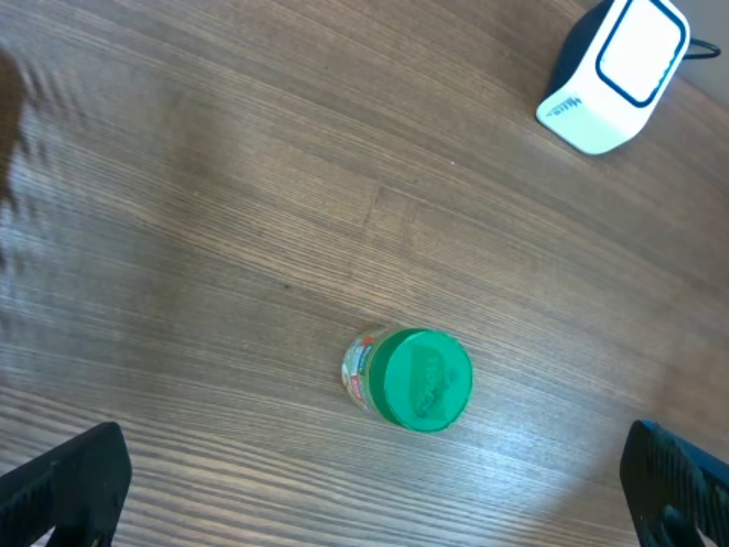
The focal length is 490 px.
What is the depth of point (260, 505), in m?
0.35
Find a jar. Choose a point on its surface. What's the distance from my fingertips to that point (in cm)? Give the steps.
Where the fingertips would meet: at (372, 449), depth ≈ 9.5 cm
Jar: at (409, 371), depth ≈ 30.9 cm
Ahead = object depth - fingertip depth = 30.9 - 9.5 = 21.4 cm
Right of the fingertips ≈ 2.1 cm
Down from the fingertips ≈ 2.7 cm
Distance = sqrt(ahead^2 + right^2 + down^2) = sqrt(21.4^2 + 2.1^2 + 2.7^2) = 21.7 cm
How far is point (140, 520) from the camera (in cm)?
32.0
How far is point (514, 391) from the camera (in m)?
0.44
